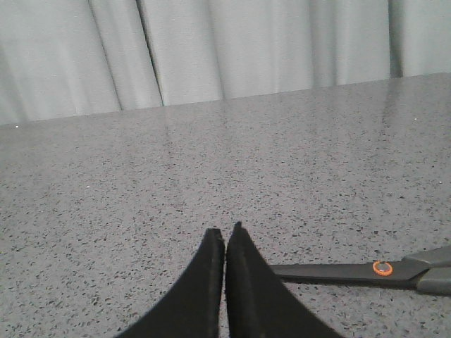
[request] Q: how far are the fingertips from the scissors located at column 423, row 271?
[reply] 14.2 centimetres
